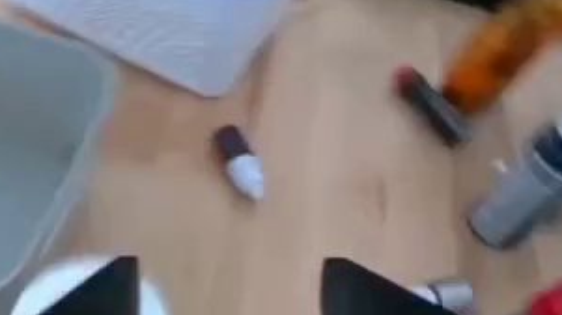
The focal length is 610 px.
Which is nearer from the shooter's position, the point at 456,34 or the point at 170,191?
the point at 170,191

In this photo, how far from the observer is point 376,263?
344 mm

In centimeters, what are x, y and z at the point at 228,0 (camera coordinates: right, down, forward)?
(-2.9, -8.5, 33.0)

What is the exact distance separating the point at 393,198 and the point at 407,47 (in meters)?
0.16

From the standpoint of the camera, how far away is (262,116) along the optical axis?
0.39 metres

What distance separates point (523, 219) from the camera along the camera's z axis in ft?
1.17

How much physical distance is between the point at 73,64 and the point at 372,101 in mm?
226

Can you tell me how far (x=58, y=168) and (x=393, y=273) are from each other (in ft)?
0.63

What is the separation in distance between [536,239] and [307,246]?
0.493 feet

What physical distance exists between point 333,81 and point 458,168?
101mm

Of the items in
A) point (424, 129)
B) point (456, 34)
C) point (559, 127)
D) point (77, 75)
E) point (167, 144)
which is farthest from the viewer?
point (456, 34)

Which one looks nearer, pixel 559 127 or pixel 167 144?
pixel 559 127

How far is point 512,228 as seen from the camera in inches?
14.29

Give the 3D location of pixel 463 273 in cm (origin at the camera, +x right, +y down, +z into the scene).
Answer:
(10.1, 6.6, 35.8)

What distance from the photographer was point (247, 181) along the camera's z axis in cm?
33.7

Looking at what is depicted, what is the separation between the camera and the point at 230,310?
29.6 cm

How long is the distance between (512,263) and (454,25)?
0.23 metres

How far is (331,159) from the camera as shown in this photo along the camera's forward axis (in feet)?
1.27

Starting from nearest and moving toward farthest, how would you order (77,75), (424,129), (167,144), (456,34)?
1. (77,75)
2. (167,144)
3. (424,129)
4. (456,34)

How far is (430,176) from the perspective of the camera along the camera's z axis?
0.40 metres

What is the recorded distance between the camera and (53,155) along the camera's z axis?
1.028 feet

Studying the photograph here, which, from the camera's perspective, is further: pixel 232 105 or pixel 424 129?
pixel 424 129

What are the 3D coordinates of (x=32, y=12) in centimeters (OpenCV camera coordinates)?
(-16.8, -9.9, 39.1)
